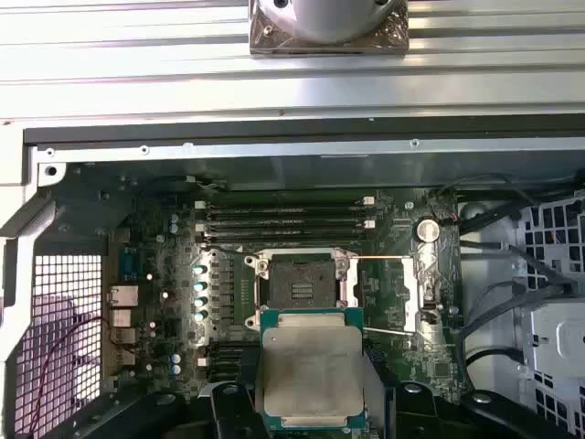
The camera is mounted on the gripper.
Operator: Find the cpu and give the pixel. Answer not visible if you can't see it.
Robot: 311,370
